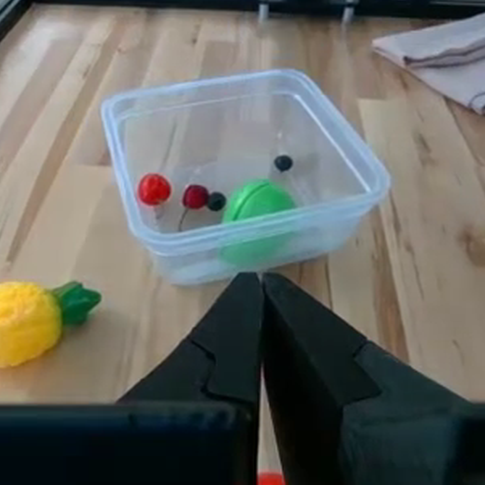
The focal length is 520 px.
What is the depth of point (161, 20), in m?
0.66
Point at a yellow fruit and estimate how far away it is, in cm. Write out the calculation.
Location: (15, 315)
Opposite edges: (28, 282), (28, 360)
Size in pixels = 360 − 282 = 78 px
True size ≈ 4.4 cm
Distance = focal length × true size ÷ size in pixels = 520 × 4.4 ÷ 78 = 29.3 cm
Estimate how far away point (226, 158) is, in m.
0.46
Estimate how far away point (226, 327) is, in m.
0.08
